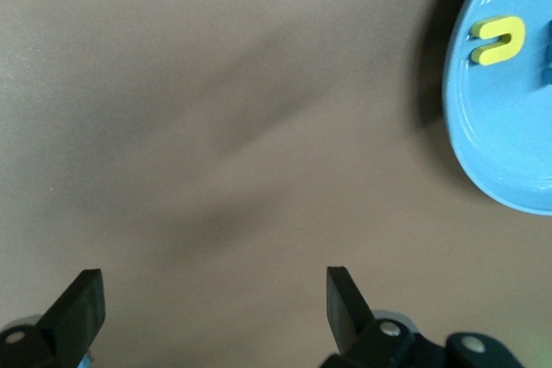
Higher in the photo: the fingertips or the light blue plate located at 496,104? the light blue plate located at 496,104
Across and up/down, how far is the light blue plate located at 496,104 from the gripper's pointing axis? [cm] right 16.2 centimetres and up 7.1 centimetres
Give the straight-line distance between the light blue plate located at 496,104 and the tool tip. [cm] 18.8 centimetres
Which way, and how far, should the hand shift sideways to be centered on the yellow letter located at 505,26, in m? right 0.149 metres
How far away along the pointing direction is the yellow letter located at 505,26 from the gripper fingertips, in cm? 4.3 centimetres
